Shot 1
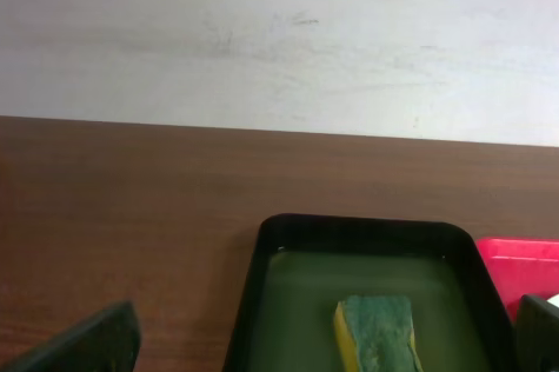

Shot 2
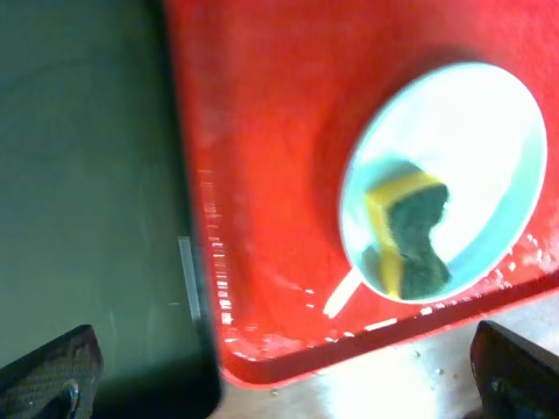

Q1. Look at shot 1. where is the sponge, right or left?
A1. Right.

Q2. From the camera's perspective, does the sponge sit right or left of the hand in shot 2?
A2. Right.

